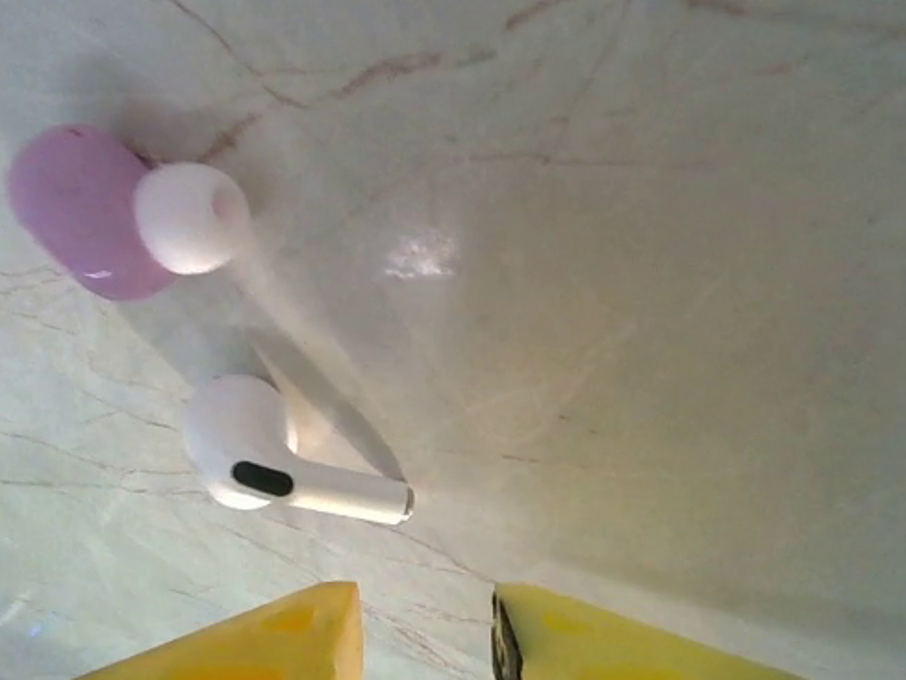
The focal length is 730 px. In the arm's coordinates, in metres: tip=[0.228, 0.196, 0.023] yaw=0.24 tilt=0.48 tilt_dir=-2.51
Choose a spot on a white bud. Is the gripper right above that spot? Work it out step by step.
White bud: pixel (284, 473)
Going straight down, the gripper lands at: (470, 535)
Error right in the picture ≈ -0.021 m
Error up in the picture ≈ 0.013 m
Picture right, in the arm's axes = (cos(yaw), sin(yaw)) = (cos(0.24), sin(0.24)) = (0.971, 0.238)
Picture up, in the arm's axes = (-sin(yaw), cos(yaw)) = (-0.238, 0.971)
Move = error right * picture right + error up * picture up = -0.021 * (0.971, 0.238) + 0.013 * (-0.238, 0.971) = (-0.023, 0.008) m
Goal = tip + move = (0.228, 0.196) + (-0.023, 0.008) = (0.205, 0.204) m
Distance to move = sqrt((-0.023)^2 + 0.008^2) = 0.024 m
Lined up (within 0.02 m)? 0.024 >= 0.02, so no
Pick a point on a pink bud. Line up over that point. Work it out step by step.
Pink bud: pixel (89, 214)
Going straight down, the gripper lands at: (470, 535)
Error right in the picture ≈ -0.041 m
Error up in the picture ≈ 0.048 m
Picture right, in the arm's axes = (cos(yaw), sin(yaw)) = (cos(0.24), sin(0.24)) = (0.971, 0.238)
Picture up, in the arm's axes = (-sin(yaw), cos(yaw)) = (-0.238, 0.971)
Move = error right * picture right + error up * picture up = -0.041 * (0.971, 0.238) + 0.048 * (-0.238, 0.971) = (-0.051, 0.037) m
Goal = tip + move = (0.228, 0.196) + (-0.051, 0.037) = (0.177, 0.233) m
Distance to move = sqrt((-0.051)^2 + 0.037^2) = 0.063 m
Already lined up (within 0.02 m)? 0.063 >= 0.02, so no
